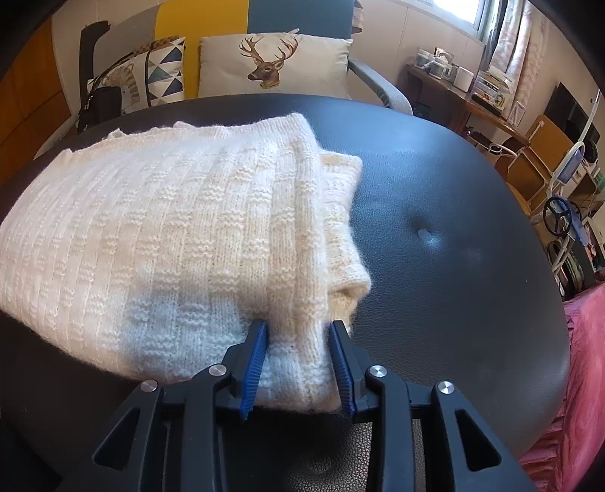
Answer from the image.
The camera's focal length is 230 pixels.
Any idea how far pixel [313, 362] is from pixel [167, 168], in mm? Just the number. 176
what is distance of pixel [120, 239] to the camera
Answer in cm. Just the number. 11.7
